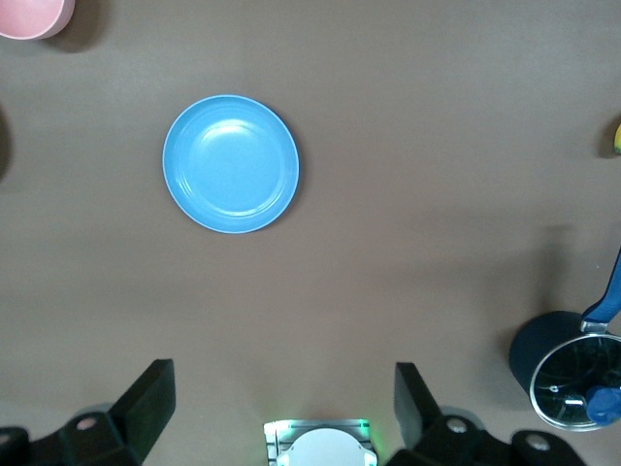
need width of the blue plate @ (x=231, y=164)
The estimated width of the blue plate @ (x=231, y=164) is 19.9 cm.
